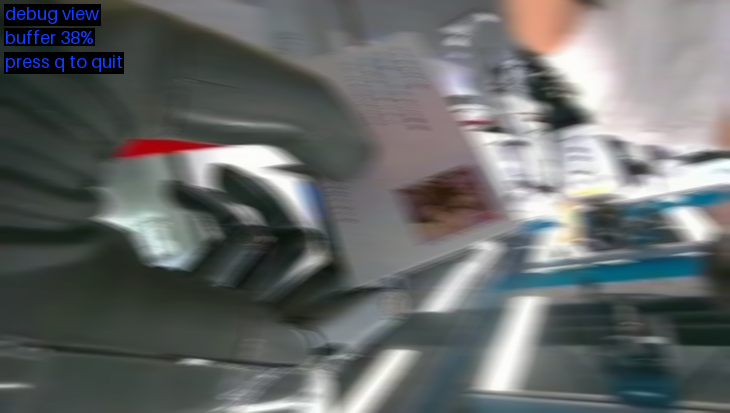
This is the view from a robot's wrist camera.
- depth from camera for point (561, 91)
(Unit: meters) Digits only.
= 1.73
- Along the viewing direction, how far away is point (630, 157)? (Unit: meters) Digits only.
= 1.66
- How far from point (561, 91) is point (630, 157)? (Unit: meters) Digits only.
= 0.43
